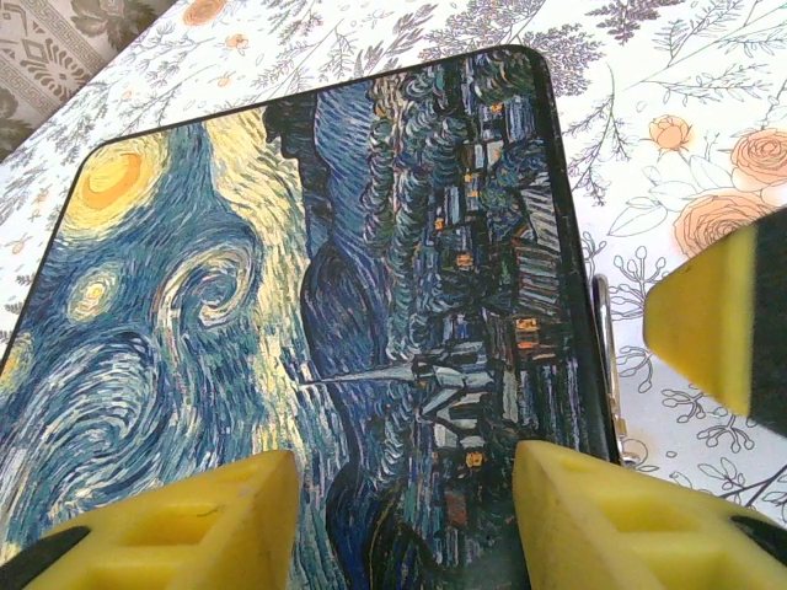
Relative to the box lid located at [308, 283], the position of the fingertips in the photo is lower.
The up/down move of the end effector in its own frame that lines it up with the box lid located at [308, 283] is 0.7 inches up.
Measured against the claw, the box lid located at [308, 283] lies left.
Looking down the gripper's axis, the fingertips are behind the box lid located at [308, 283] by 1.9 inches.
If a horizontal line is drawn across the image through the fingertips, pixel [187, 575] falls below it.
